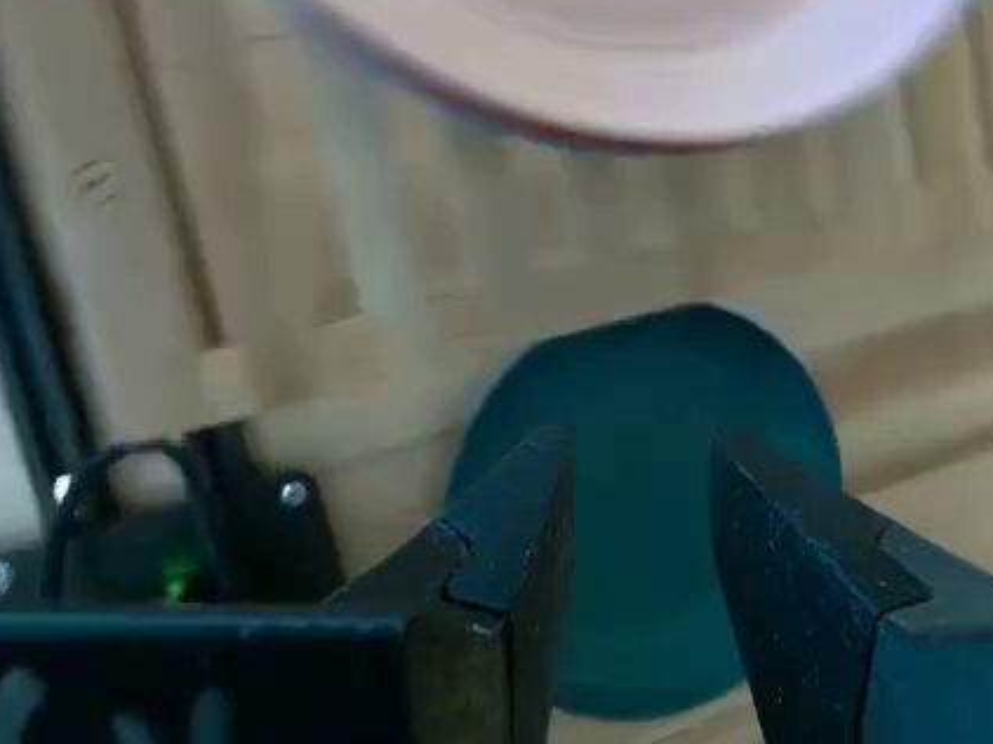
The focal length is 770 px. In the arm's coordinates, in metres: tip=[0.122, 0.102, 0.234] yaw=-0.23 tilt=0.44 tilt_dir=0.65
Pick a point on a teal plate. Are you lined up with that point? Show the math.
Teal plate: at (634, 450)
Spot straight below the gripper: (446, 362)
Gap right in the image ≈ 0.091 m
Gap up in the image ≈ -0.046 m
Image right, in the arm's axes = (cos(yaw), sin(yaw)) = (cos(-0.23), sin(-0.23)) = (0.974, -0.228)
Image up, in the arm's axes = (-sin(yaw), cos(yaw)) = (0.228, 0.974)
Move = gap right · image right + gap up · image up = 0.091 · (0.974, -0.228) + (-0.046) · (0.228, 0.974) = (0.078, -0.066) m
New position = tip + move = (0.122, 0.102) + (0.078, -0.066) = (0.200, 0.036) m
Length of the move = √(0.078² + (-0.066)²) = 0.102 m
Lined up (within 0.02 m)? 0.102 ≥ 0.02, so no
